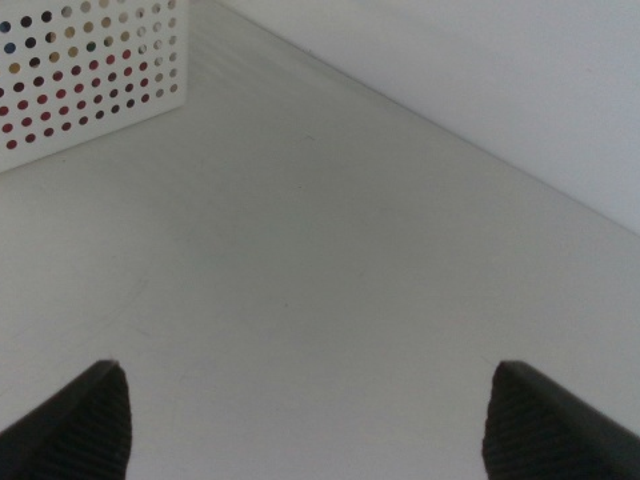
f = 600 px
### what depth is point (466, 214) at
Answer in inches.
20.2 inches

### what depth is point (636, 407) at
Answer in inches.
15.7 inches

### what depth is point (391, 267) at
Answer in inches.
18.2 inches

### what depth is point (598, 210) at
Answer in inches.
21.5 inches

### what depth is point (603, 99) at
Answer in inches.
19.8 inches

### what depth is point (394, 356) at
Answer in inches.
15.9 inches

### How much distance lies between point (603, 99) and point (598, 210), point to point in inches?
3.9 inches

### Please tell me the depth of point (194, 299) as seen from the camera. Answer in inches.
16.5 inches

